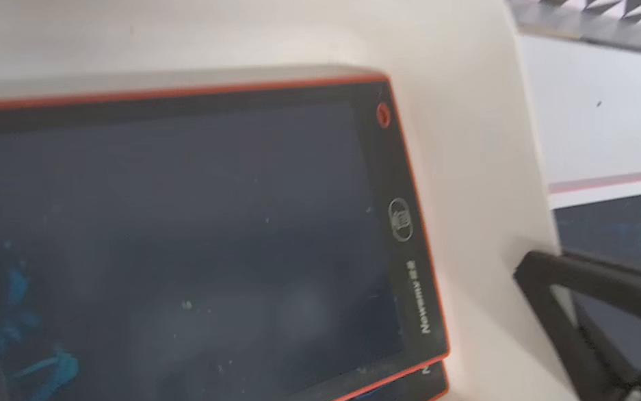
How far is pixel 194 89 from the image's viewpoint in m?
0.208

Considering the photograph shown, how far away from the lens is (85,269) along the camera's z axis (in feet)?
0.570

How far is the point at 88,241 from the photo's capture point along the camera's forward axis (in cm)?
17.5

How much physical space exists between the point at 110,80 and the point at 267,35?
0.264ft

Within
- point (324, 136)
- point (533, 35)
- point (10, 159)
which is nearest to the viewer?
point (10, 159)

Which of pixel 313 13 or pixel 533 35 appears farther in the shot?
pixel 533 35

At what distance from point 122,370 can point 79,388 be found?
18mm

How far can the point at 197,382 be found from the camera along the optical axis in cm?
19.6

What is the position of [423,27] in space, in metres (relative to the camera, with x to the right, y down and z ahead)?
(0.050, -0.081, 0.251)

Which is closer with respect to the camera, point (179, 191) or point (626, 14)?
point (179, 191)

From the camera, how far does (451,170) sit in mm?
266

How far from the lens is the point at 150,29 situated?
199 millimetres

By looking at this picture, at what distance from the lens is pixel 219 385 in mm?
201

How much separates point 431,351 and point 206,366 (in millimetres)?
138

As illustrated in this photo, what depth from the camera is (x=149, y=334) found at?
18.6 cm

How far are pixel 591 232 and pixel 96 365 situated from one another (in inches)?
14.62

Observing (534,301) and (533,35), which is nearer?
(534,301)

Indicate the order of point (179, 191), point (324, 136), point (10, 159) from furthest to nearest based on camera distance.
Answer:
point (324, 136) → point (179, 191) → point (10, 159)

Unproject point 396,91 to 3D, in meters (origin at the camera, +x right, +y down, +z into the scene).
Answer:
(0.041, -0.056, 0.275)

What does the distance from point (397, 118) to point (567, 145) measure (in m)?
0.192

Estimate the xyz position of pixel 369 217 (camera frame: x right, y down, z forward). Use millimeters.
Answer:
(26, 10, 259)

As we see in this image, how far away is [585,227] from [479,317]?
0.555ft

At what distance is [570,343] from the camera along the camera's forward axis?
0.736 feet
